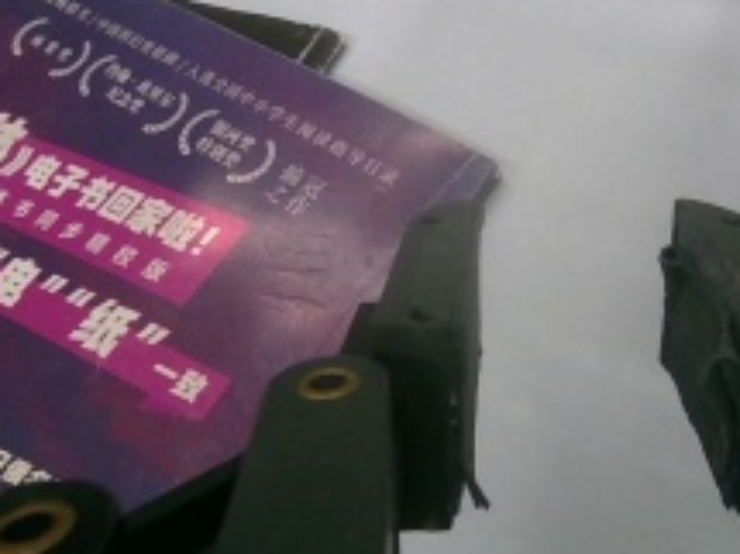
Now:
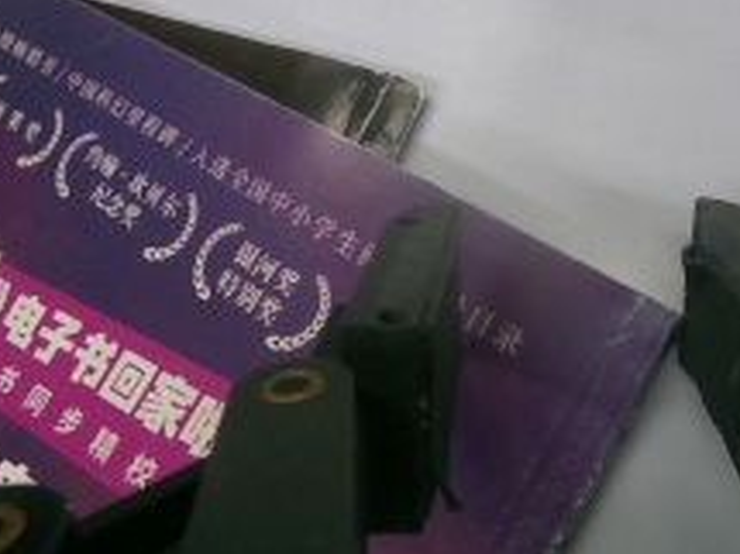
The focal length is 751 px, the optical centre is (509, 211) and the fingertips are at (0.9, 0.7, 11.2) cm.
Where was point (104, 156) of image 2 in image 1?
[120, 70]
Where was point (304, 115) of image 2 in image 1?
[272, 49]
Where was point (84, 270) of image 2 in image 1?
[94, 139]
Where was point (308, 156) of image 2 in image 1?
[269, 72]
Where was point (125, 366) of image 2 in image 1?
[120, 195]
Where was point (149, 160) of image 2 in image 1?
[155, 72]
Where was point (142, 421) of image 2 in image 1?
[129, 226]
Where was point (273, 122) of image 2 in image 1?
[248, 52]
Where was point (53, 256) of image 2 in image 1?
[70, 131]
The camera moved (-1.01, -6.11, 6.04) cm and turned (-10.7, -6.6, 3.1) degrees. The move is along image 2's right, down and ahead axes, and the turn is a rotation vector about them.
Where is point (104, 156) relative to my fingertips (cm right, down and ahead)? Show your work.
Same point in image 1: (120, 70)
Lens distortion: small
Corrected for the turn = (120, 70) rotated by (10.7, 6.6, -3.1) degrees = (197, -51)
Disparity in y = -51 - 156 = -207 px
Pixels from centre = -51 - 211 = -262 px
Depth = (focal length * move down - pixels from centre * move ahead) / disparity = (751 * (-6.11) - (-262) * 6.04) / (-207) = (-4588.61 - (-1582.48)) / (-207) = -3006.13 / (-207) = 14.5 cm
Right of the camera = (x - centre x) * depth / focal length = (104 - 509) * 14.5 / 751 = -7.8 cm
Down from the camera = (y - centre y) * depth / focal length = (156 - 211) * 14.5 / 751 = -1.1 cm
Offset = (right, down, depth) - fingertips = (-7.8, -1.1, 14.5) - (0.9, 0.7, 11.2) = (-8.7, -1.8, 3.3) cm
Would closing now pinch that exact spot? no
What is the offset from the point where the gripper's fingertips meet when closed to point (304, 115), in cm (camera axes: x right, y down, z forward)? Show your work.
Same point in image 1: (272, 49)
Lens distortion: small
Corrected for the turn = (272, 49) rotated by (10.7, 6.6, -3.1) degrees = (341, -87)
Disparity in y = -87 - 115 = -202 px
Pixels from centre = -87 - 211 = -298 px
Depth = (focal length * move down - pixels from centre * move ahead) / disparity = (751 * (-6.11) - (-298) * 6.04) / (-202) = (-4588.61 - (-1799.92)) / (-202) = -2788.69 / (-202) = 13.8 cm
Right of the camera = (x - centre x) * depth / focal length = (304 - 509) * 13.8 / 751 = -3.8 cm
Down from the camera = (y - centre y) * depth / focal length = (115 - 211) * 13.8 / 751 = -1.8 cm
Offset = (right, down, depth) - fingertips = (-3.8, -1.8, 13.8) - (0.9, 0.7, 11.2) = (-4.7, -2.5, 2.6) cm
Would closing now pinch that exact spot? no
